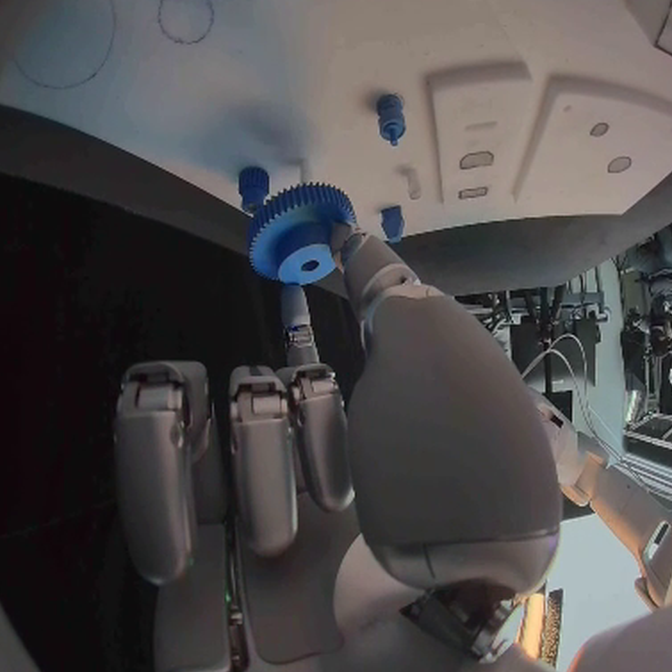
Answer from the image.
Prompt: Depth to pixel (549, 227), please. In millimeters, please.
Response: It's roughly 200 millimeters from the lens.

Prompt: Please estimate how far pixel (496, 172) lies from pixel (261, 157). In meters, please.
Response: That's roughly 0.162 meters.

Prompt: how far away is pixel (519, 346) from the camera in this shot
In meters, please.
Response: Looks like 1.084 meters.

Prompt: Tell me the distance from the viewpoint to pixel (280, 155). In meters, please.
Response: It's roughly 0.139 meters from the lens.

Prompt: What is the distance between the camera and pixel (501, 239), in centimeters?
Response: The depth is 25.3 centimeters.

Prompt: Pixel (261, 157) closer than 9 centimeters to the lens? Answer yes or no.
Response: No

